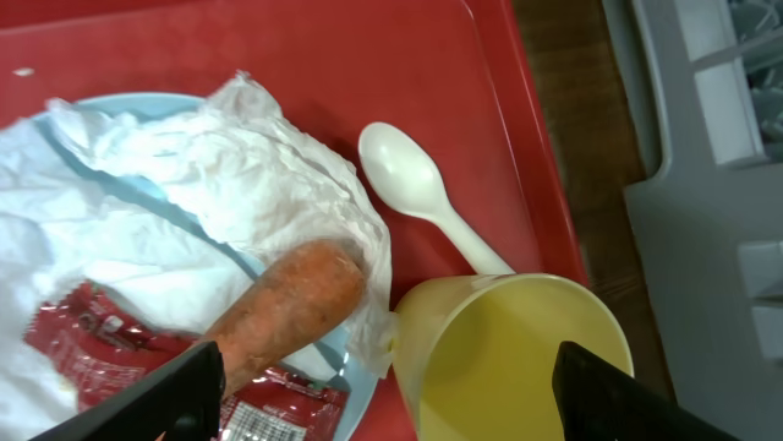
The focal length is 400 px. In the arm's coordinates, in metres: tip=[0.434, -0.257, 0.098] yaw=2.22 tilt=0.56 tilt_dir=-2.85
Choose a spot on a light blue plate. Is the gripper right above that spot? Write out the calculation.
Light blue plate: pixel (153, 105)
Going straight down, the gripper lands at: (353, 316)
Error right in the image ≈ -0.082 m
Error up in the image ≈ 0.084 m
Image right, in the arm's axes = (cos(yaw), sin(yaw)) = (cos(2.22), sin(2.22)) = (-0.605, 0.797)
Image up, in the arm's axes = (-sin(yaw), cos(yaw)) = (-0.797, -0.605)
Move = error right × image right + error up × image up = -0.082 × (-0.605, 0.797) + 0.084 × (-0.797, -0.605) = (-0.017, -0.116) m
Goal = tip + move = (0.434, -0.257) + (-0.017, -0.116) = (0.417, -0.373) m
Distance to move = √((-0.017)² + (-0.116)²) = 0.117 m
Lined up (within 0.02 m)? 0.117 ≥ 0.02, so no
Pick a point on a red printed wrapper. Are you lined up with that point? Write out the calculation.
Red printed wrapper: pixel (104, 349)
Going straight down, the gripper lands at: (353, 316)
Error right in the image ≈ -0.097 m
Error up in the image ≈ -0.013 m
Image right, in the arm's axes = (cos(yaw), sin(yaw)) = (cos(2.22), sin(2.22)) = (-0.605, 0.797)
Image up, in the arm's axes = (-sin(yaw), cos(yaw)) = (-0.797, -0.605)
Move = error right × image right + error up × image up = -0.097 × (-0.605, 0.797) + (-0.013) × (-0.797, -0.605) = (0.069, -0.069) m
Goal = tip + move = (0.434, -0.257) + (0.069, -0.069) = (0.503, -0.326) m
Distance to move = √(0.069² + (-0.069)²) = 0.098 m
Lined up (within 0.02 m)? 0.098 ≥ 0.02, so no
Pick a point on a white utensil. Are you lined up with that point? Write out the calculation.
White utensil: pixel (400, 169)
Going straight down, the gripper lands at: (353, 316)
Error right in the image ≈ 0.025 m
Error up in the image ≈ 0.065 m
Image right, in the arm's axes = (cos(yaw), sin(yaw)) = (cos(2.22), sin(2.22)) = (-0.605, 0.797)
Image up, in the arm's axes = (-sin(yaw), cos(yaw)) = (-0.797, -0.605)
Move = error right × image right + error up × image up = 0.025 × (-0.605, 0.797) + 0.065 × (-0.797, -0.605) = (-0.067, -0.019) m
Goal = tip + move = (0.434, -0.257) + (-0.067, -0.019) = (0.367, -0.276) m
Distance to move = √((-0.067)² + (-0.019)²) = 0.070 m
Lined up (within 0.02 m)? 0.070 ≥ 0.02, so no
